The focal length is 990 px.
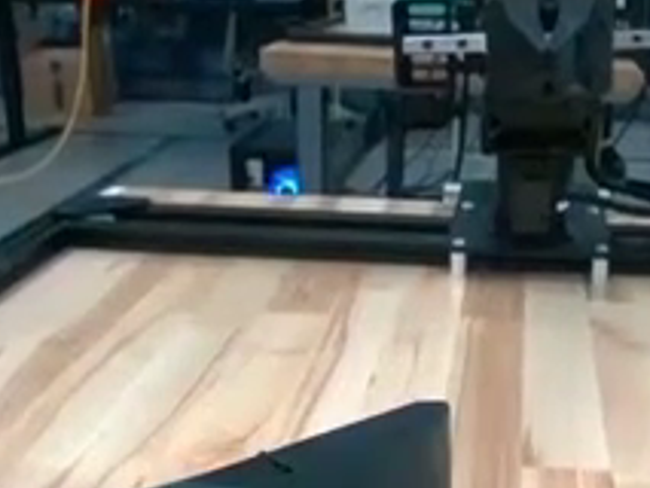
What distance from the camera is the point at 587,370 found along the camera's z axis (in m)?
0.58

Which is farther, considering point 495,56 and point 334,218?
point 334,218

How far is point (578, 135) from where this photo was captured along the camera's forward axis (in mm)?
716

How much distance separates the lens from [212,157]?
430.3cm

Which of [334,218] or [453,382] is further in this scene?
[334,218]

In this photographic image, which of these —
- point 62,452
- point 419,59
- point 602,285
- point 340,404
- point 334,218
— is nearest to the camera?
point 62,452

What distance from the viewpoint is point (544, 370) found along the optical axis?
1.911 feet

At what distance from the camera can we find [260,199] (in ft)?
3.06

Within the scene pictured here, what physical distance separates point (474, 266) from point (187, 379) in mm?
271

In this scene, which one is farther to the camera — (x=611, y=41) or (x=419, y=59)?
(x=419, y=59)

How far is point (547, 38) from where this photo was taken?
0.54 m

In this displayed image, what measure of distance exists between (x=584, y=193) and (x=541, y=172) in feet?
0.20

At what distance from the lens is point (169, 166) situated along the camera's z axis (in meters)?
4.18

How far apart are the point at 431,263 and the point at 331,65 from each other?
1.35 meters

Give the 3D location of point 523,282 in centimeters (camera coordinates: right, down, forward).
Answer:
(15.1, 2.9, 73.3)

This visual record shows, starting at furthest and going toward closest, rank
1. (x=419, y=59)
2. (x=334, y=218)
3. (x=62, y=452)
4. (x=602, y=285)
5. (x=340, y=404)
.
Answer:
1. (x=334, y=218)
2. (x=602, y=285)
3. (x=419, y=59)
4. (x=340, y=404)
5. (x=62, y=452)

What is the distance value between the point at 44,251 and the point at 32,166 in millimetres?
3799

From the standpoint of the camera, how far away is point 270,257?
797 millimetres

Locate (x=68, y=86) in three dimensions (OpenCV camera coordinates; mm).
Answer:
(-1183, -740, 4931)

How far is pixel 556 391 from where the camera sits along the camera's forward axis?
0.56m

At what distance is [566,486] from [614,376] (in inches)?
5.22

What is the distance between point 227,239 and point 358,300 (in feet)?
0.49

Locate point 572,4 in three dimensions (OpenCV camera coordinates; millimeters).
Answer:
(141, -136, 552)
